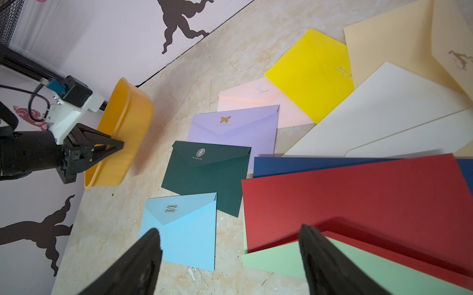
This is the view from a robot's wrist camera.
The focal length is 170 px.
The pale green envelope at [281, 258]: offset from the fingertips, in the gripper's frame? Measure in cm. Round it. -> The hand-frame displacement from the fingertips to the pale green envelope at [281, 258] is 6 centimetres to the right, 12 centimetres down and 6 centimetres forward.
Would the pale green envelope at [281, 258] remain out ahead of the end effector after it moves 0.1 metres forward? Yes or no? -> No
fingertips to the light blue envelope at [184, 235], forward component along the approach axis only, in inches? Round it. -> Moving straight along its axis, the tool tip reaches the level of the light blue envelope at [184, 235] after 6 inches.
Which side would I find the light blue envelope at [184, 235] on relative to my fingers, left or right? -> To grasp the light blue envelope at [184, 235], the jaws have to slide left.
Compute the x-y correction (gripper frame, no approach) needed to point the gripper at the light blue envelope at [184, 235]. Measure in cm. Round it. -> Aligning the claw with the light blue envelope at [184, 235] in the gripper frame takes 9 centimetres to the left and 20 centimetres down.
